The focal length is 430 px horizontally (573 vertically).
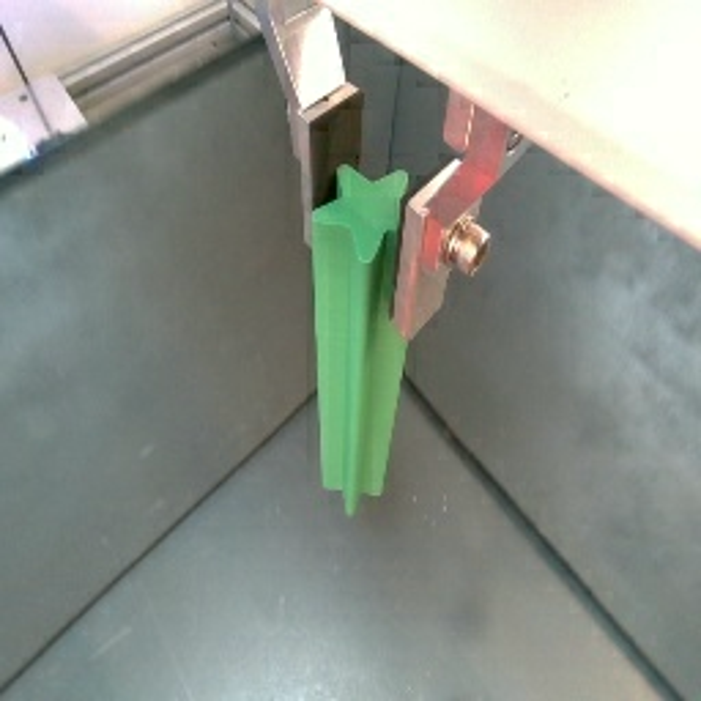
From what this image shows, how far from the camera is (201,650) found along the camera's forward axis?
30.7cm

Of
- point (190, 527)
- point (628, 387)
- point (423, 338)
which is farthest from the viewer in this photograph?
point (423, 338)

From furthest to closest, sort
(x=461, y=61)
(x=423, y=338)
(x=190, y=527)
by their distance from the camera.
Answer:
(x=423, y=338), (x=190, y=527), (x=461, y=61)

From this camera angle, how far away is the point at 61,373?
0.293m

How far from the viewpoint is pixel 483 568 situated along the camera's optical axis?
0.330 m

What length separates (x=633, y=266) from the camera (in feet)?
0.980

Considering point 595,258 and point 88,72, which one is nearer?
point 595,258

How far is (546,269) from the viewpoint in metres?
0.330

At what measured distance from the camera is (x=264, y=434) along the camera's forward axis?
369mm

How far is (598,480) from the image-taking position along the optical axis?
310 mm

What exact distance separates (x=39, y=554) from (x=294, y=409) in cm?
20.1

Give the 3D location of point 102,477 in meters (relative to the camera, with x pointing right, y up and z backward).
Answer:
(-0.174, -0.068, -0.310)

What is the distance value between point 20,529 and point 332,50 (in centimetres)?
31.1

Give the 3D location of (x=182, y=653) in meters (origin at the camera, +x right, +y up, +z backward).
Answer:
(-0.115, -0.162, -0.307)

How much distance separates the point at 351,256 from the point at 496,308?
24.2 centimetres

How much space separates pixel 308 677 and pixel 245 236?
252 mm

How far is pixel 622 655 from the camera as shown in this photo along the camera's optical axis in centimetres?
30.4

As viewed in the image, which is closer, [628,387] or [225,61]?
[628,387]

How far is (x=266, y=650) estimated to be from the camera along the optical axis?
30.7cm

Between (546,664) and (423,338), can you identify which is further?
(423,338)

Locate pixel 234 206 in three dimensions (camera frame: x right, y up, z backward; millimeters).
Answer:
(-85, 87, -339)

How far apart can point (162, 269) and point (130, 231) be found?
0.029 metres

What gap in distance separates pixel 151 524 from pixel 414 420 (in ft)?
0.741
